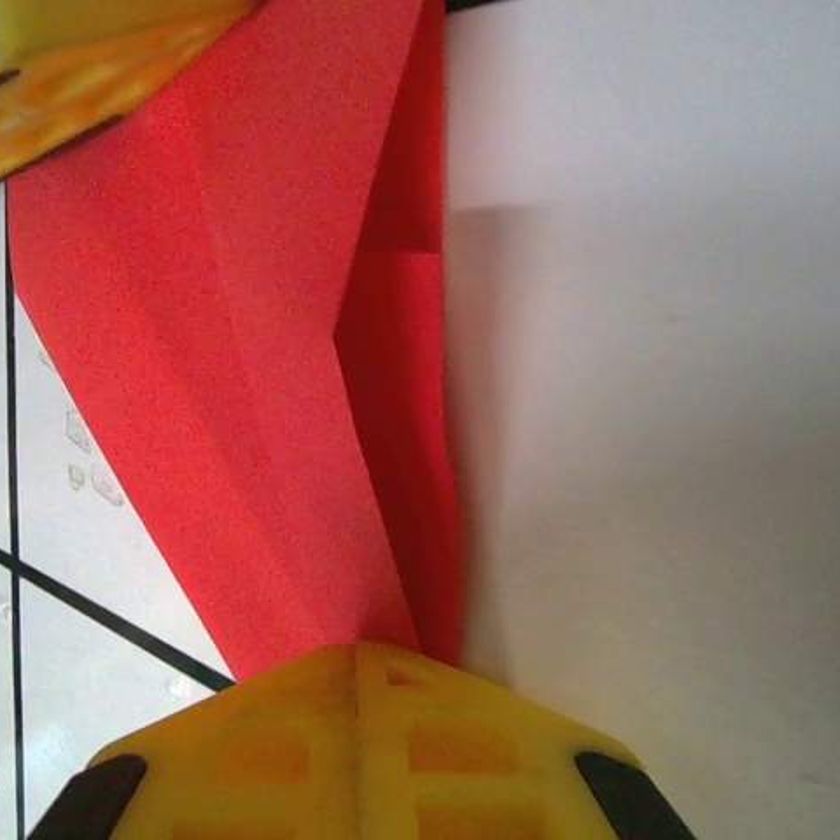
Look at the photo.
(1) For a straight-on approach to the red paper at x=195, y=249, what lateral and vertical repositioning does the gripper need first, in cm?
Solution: left 2.4 cm and up 5.0 cm
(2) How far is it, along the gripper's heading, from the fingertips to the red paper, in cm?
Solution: about 3.5 cm
